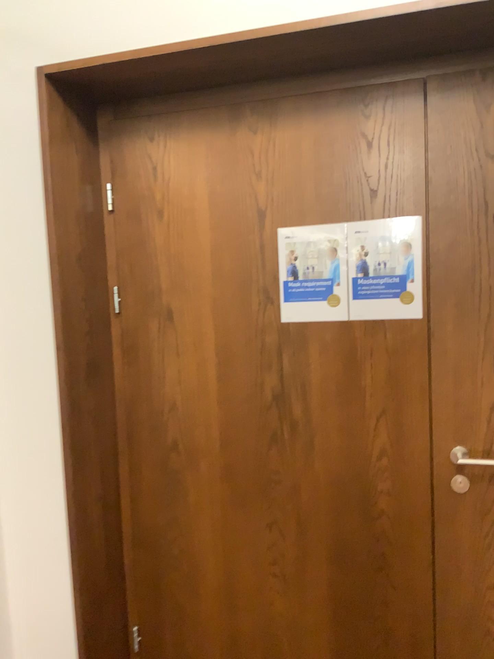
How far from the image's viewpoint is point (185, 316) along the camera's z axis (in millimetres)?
1815

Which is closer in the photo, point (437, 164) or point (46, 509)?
point (437, 164)

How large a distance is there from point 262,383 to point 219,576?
702 millimetres

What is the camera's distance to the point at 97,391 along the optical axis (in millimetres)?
1815

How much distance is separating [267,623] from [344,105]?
1679mm

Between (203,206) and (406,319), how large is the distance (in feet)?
2.40

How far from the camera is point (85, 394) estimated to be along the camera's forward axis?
1.77 metres

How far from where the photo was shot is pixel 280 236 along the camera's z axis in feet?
5.61

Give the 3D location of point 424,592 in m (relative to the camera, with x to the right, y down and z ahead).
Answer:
(0.56, 0.84, 1.71)

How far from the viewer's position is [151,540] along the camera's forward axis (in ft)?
6.28

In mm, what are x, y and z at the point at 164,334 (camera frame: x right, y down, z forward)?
(-274, 42, 1842)

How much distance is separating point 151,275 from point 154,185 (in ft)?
0.98

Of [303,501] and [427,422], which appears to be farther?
[303,501]

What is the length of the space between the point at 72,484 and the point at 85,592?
0.37m

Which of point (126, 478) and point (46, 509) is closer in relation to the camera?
point (46, 509)

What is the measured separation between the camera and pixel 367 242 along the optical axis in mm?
1646

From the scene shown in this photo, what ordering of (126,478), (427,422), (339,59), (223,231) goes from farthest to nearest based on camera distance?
1. (126,478)
2. (223,231)
3. (427,422)
4. (339,59)

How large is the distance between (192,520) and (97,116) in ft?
4.58

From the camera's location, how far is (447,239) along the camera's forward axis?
157cm

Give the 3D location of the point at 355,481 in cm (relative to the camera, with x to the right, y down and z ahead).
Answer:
(34, 50, 172)

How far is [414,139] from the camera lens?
158cm

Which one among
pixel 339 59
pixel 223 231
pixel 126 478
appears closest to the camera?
pixel 339 59

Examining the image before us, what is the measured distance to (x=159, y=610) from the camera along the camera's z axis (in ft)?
6.33
